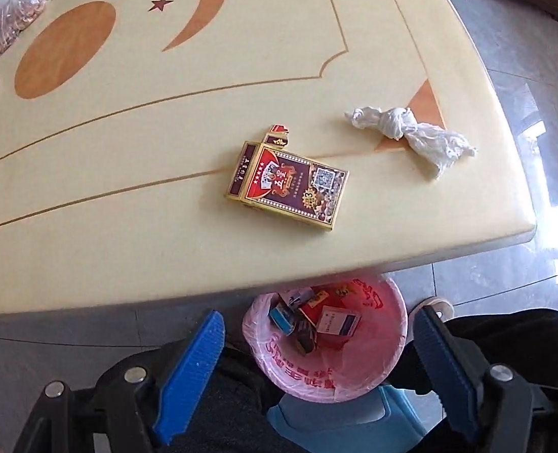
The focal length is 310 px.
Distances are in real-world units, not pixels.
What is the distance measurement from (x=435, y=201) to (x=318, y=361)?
0.43 meters

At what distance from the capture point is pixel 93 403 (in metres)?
0.06

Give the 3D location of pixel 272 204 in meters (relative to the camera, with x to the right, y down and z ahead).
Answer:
(-0.006, -0.020, 0.280)

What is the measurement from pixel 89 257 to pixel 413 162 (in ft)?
1.20

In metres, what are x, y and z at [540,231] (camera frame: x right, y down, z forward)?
(0.862, 0.012, 0.768)

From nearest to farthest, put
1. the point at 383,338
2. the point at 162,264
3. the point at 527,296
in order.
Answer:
the point at 162,264 → the point at 383,338 → the point at 527,296

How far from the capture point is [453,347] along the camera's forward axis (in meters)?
0.08

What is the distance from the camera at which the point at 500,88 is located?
84.5 centimetres

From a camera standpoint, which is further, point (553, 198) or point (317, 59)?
point (553, 198)

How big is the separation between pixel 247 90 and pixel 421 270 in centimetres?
64.8

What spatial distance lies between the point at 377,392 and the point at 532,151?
962 mm

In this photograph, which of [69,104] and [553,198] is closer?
[69,104]

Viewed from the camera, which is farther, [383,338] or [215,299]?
[383,338]

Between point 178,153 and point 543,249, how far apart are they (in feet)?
3.57

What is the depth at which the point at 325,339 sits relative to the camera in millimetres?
645

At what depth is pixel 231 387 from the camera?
0.40 meters

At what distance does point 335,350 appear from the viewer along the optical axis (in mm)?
636

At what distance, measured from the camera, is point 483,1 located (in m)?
0.93

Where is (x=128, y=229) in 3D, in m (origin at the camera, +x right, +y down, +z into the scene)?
(-0.157, 0.002, 0.298)

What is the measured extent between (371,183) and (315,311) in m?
0.42

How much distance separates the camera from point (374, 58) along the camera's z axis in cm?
33.1

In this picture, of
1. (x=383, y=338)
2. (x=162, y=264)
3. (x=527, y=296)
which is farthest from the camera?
(x=527, y=296)

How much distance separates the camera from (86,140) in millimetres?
313
